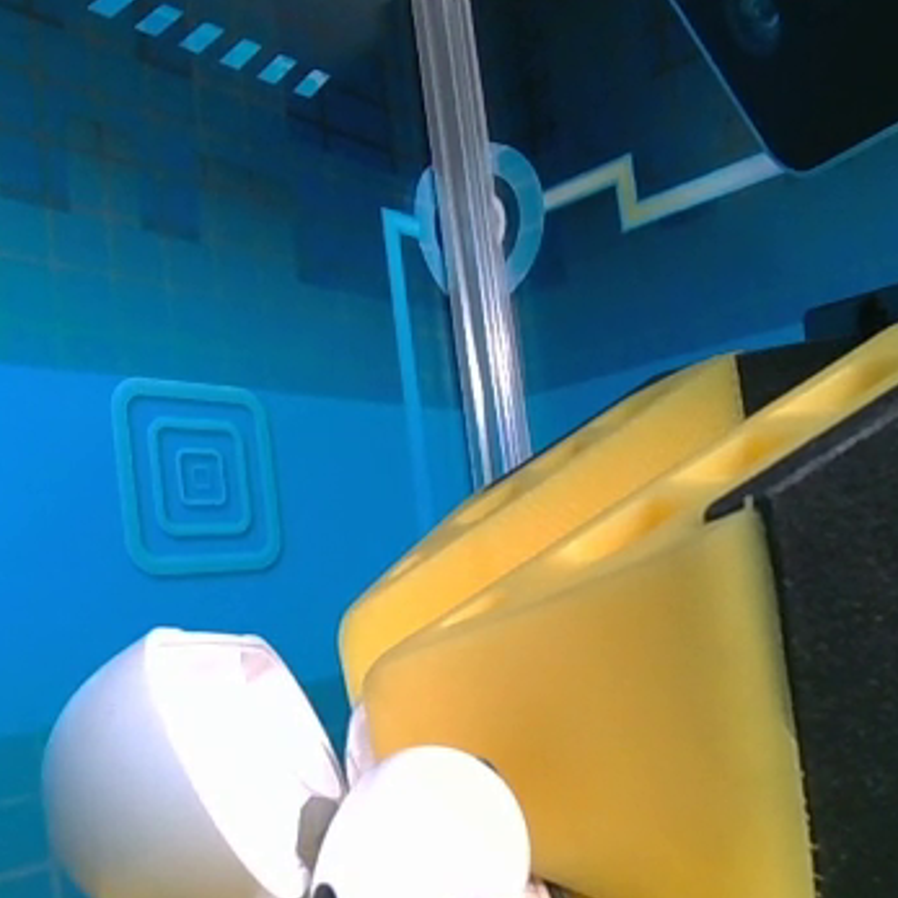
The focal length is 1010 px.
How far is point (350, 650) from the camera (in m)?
0.119
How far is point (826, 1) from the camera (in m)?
0.117
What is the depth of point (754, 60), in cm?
13.0
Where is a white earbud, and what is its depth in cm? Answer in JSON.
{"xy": [420, 868], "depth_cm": 6.7}
